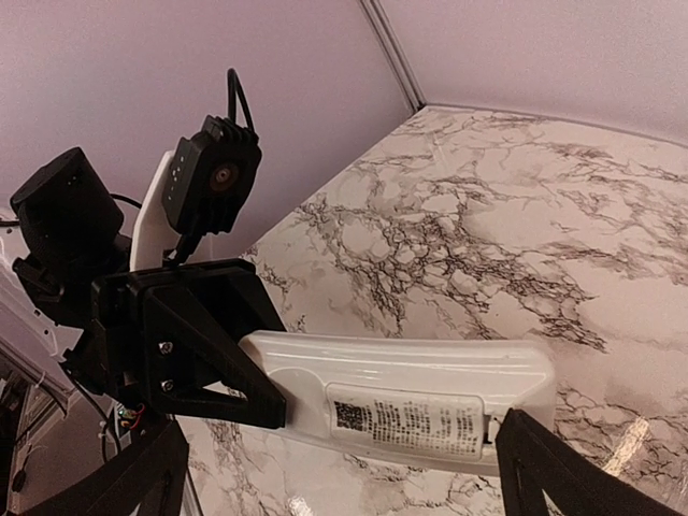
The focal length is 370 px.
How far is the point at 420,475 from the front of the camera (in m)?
0.253

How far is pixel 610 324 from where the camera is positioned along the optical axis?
0.254 metres

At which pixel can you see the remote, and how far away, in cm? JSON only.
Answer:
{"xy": [397, 393], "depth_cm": 11.2}

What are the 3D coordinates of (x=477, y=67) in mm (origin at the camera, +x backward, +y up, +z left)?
(-585, 344, -260)

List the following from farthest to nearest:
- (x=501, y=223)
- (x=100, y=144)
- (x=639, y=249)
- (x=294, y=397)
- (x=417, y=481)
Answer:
(x=100, y=144) > (x=501, y=223) > (x=639, y=249) > (x=417, y=481) > (x=294, y=397)

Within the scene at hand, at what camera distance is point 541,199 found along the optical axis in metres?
0.395

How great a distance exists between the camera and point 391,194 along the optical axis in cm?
55.4

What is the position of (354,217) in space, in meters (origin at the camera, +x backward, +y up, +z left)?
(-0.561, 0.057, -0.028)

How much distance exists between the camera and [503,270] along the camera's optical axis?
0.355 meters

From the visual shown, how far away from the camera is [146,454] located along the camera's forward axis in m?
0.072

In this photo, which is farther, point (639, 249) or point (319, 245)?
point (319, 245)

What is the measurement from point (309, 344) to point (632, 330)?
279 mm

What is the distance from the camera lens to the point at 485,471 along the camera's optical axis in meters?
0.102

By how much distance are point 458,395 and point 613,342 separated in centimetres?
24.1

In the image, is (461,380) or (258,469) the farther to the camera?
(258,469)

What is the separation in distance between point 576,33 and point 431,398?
0.543 m

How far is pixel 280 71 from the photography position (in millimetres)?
638

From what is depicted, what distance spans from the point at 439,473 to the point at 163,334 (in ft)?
0.749
